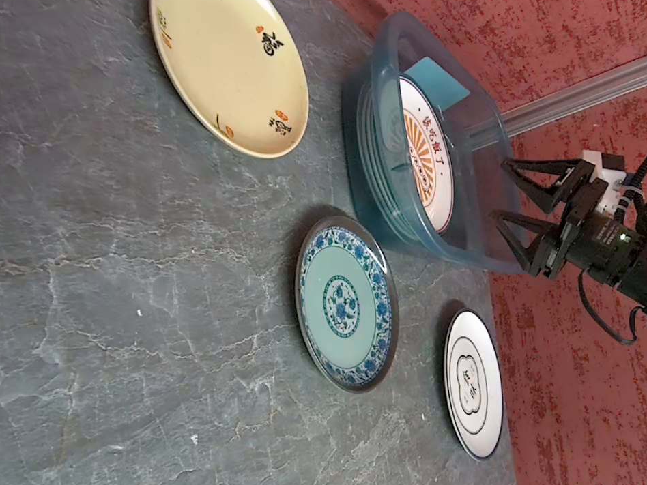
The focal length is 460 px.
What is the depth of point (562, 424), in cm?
74.9
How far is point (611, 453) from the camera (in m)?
0.703
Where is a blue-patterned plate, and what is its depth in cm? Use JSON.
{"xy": [344, 282], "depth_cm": 43.9}
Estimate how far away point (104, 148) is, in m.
0.274
